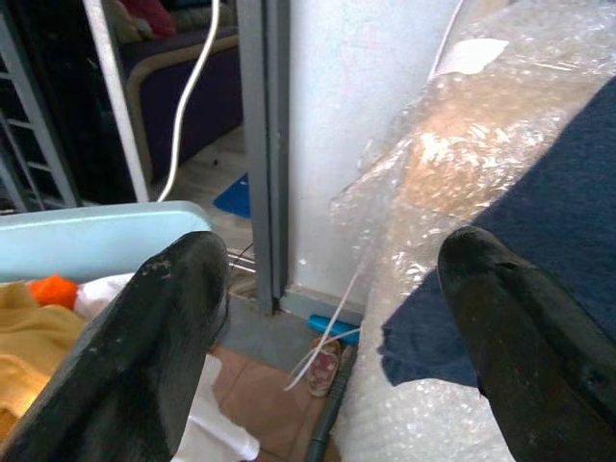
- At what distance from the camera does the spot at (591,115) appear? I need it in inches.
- ~7 in
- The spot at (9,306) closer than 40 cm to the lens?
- Yes
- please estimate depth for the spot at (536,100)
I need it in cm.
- ~18 cm
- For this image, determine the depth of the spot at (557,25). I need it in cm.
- ~21 cm
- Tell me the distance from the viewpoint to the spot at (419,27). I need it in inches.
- ~25 in
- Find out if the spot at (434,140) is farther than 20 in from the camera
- No
